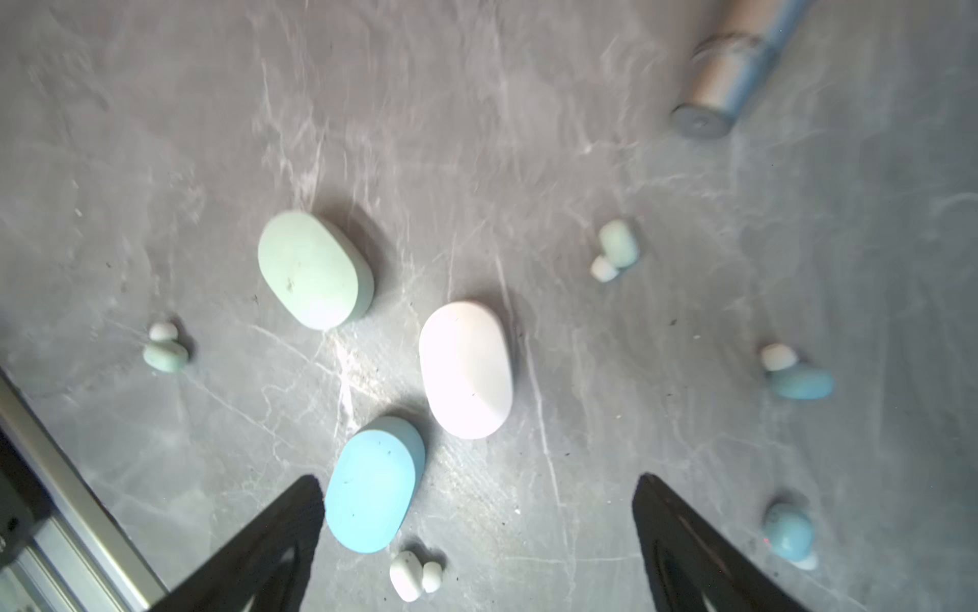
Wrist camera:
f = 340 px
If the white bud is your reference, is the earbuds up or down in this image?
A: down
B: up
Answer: B: up
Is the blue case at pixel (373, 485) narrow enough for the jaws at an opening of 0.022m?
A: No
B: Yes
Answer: A: No
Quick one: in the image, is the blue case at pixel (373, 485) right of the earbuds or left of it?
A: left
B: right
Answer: A: left
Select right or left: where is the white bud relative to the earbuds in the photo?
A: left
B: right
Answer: A: left
